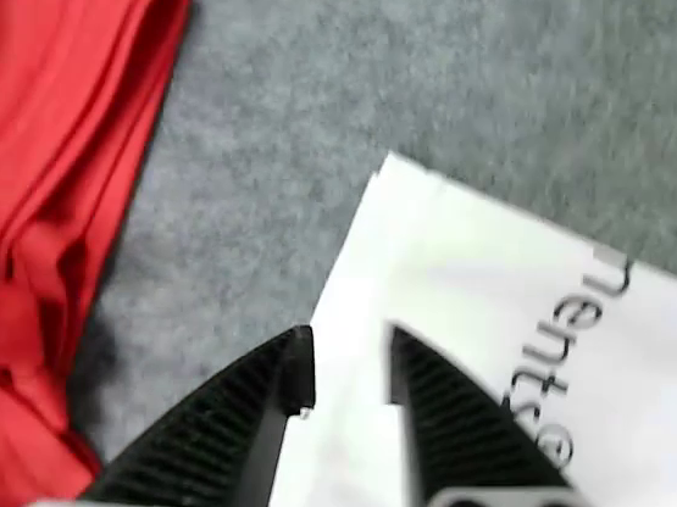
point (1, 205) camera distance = 137 mm
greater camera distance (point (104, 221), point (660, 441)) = Point (660, 441)
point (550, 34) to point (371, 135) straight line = 55 mm
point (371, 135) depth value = 153 mm
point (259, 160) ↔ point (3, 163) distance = 63 mm
